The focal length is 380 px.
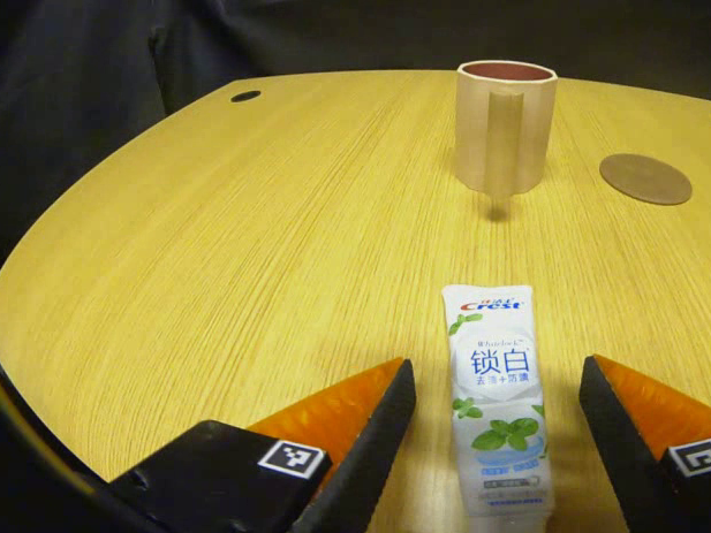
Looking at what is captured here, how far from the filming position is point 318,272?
0.222 metres

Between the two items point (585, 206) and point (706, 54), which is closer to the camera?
point (585, 206)

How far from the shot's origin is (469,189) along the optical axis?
0.255m

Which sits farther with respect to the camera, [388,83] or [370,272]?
[388,83]

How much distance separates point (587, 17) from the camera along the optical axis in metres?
0.371

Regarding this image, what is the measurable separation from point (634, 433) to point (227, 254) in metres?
0.247

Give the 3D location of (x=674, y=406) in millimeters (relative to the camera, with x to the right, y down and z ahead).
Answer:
(93, 58, 77)

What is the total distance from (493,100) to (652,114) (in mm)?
343

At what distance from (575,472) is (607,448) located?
0.035 m

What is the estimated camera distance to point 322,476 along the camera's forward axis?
0.275 feet

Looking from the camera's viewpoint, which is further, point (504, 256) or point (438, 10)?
point (438, 10)

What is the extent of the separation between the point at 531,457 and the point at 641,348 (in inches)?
3.28

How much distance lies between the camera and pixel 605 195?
8.64 inches

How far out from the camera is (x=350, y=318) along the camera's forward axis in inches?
7.62

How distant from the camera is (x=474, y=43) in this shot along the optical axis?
480mm

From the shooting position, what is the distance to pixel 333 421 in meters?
0.113

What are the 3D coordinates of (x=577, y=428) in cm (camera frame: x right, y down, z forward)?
(8.4, 8.4, 12.3)

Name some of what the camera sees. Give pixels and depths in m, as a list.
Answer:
- round brown coaster (644, 177): 0.223 m
- wooden desktop (252, 258): 0.241 m
- beige cup (505, 127): 0.185 m
- white toothpaste tube (498, 419): 0.132 m
